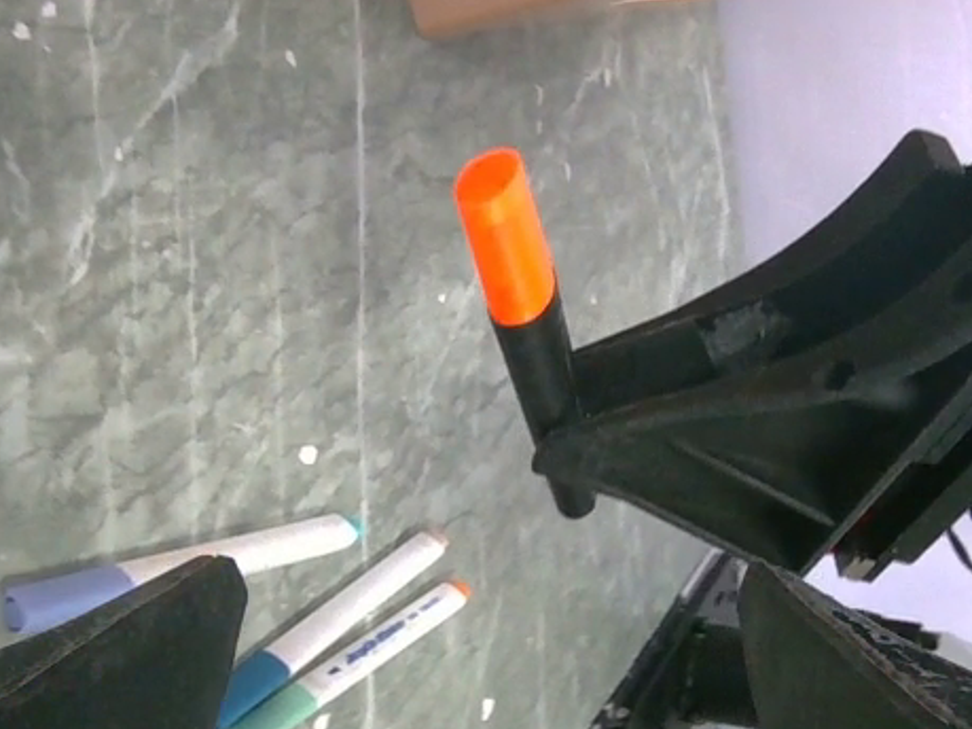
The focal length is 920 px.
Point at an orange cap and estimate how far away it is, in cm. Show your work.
Location: (496, 204)
Edges: (481, 156), (531, 320)
Span in pixels = √((531 - 481)² + (320 - 156)²) = 171 px
True span ≈ 3.9 cm
Distance from the camera = focal length · true span / span in pixels = 920 · 3.9 / 171 = 21.0 cm
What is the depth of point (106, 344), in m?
0.247
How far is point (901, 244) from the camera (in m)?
0.228
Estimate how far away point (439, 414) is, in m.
0.376
